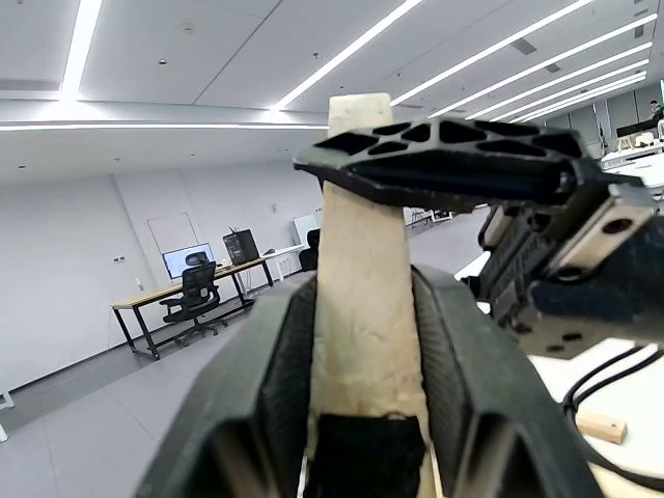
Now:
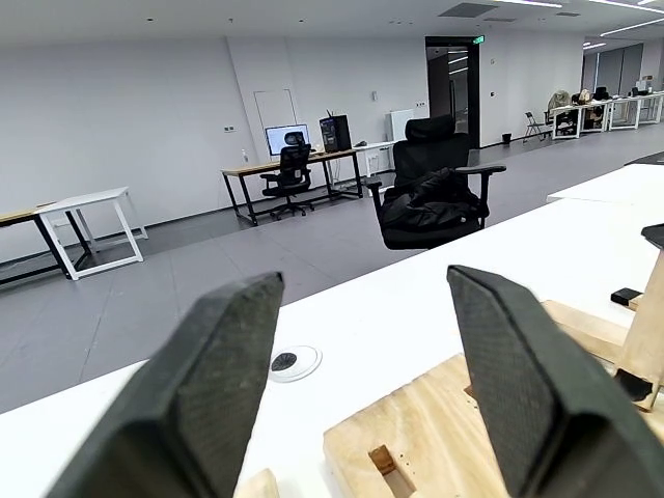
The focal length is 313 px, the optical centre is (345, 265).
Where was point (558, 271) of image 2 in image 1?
hidden
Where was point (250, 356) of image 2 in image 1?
on the gripper
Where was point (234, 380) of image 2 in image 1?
on the gripper
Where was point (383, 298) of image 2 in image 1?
hidden
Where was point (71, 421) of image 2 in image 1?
out of view
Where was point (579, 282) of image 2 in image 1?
hidden
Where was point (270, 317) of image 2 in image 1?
on the gripper
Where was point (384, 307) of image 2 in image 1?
hidden
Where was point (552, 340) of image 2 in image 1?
on the gripper
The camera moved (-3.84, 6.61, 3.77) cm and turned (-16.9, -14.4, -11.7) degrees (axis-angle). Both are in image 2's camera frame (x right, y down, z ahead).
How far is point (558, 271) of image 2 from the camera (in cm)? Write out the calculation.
In image 1: hidden, so can't triangulate
Depth ~ 49.2 cm
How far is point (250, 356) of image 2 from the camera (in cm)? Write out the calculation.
In image 1: it moves with the camera, so can't triangulate
Depth ~ 7.5 cm
